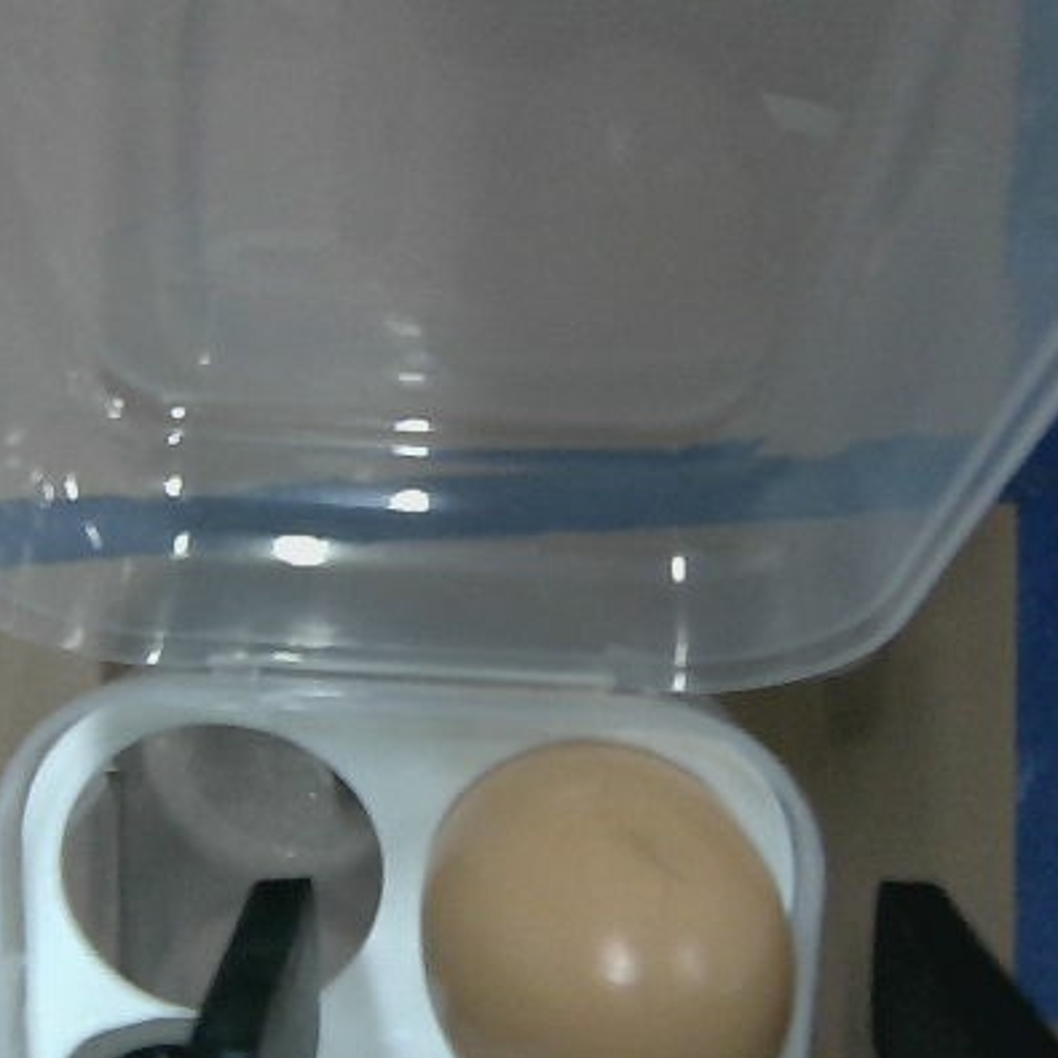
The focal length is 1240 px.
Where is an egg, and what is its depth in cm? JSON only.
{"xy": [606, 949], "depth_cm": 12.7}
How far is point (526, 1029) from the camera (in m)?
0.13
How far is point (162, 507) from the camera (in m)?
0.18
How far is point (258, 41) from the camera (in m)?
0.17
